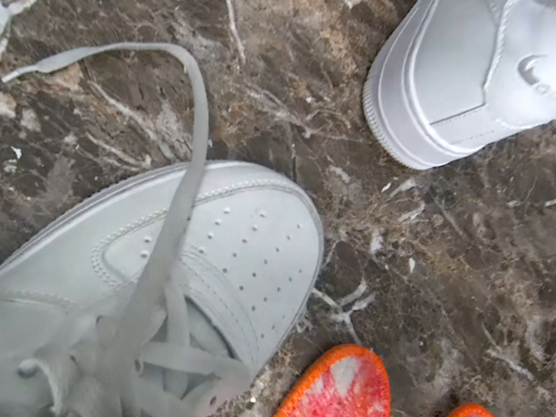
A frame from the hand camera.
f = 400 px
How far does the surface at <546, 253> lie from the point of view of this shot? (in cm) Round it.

About 35 centimeters

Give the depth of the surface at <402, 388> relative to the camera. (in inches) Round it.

About 11 inches

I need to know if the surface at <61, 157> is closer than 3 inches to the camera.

No

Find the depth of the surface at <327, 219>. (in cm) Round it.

About 25 centimeters

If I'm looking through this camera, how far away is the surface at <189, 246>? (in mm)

About 150 millimeters

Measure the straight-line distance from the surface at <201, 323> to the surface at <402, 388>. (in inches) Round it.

About 7 inches

